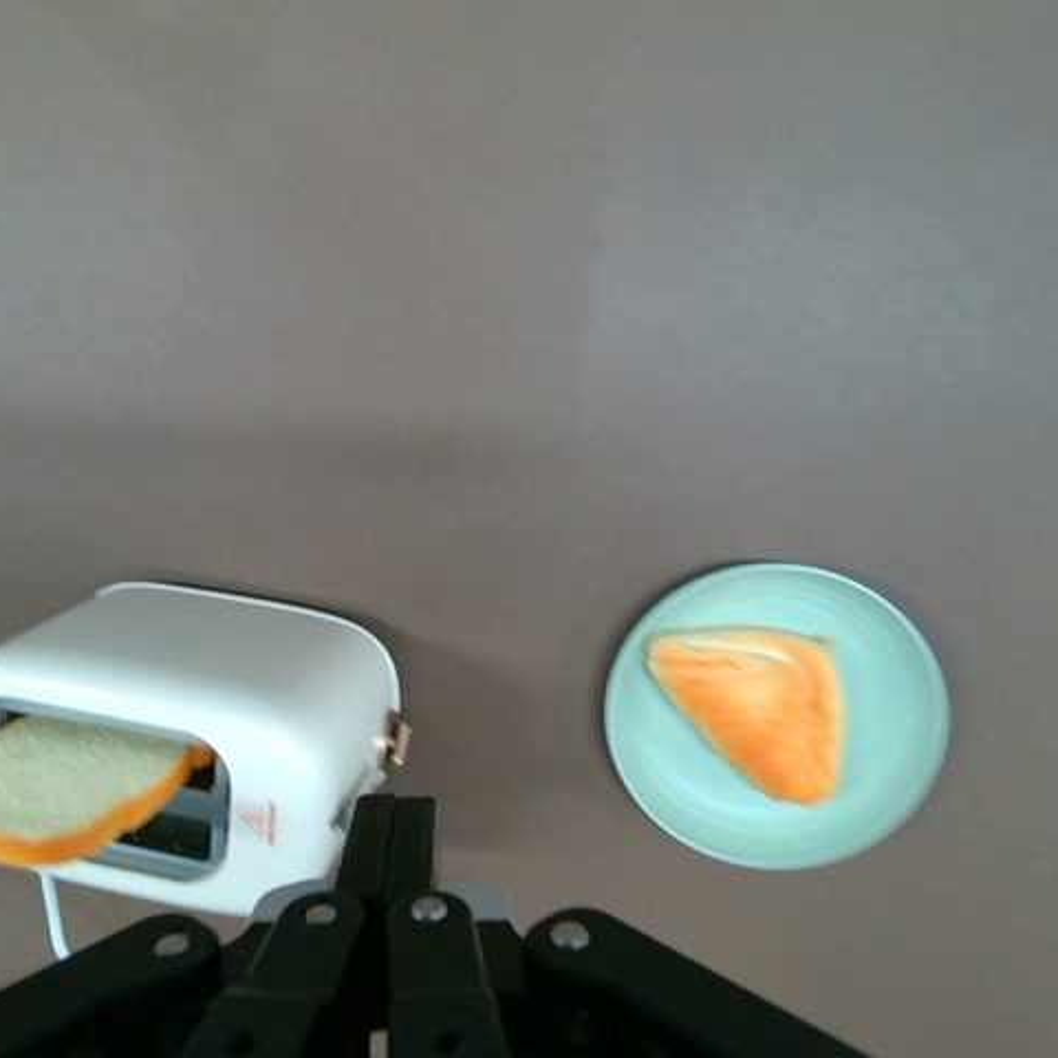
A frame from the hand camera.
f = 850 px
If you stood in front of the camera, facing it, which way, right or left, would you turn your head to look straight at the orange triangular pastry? Left.
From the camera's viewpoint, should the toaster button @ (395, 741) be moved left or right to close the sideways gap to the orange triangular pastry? Right.
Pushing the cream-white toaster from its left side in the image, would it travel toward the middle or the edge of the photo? The middle.
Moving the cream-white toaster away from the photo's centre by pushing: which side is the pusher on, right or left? Right.
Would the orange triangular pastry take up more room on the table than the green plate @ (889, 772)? No.
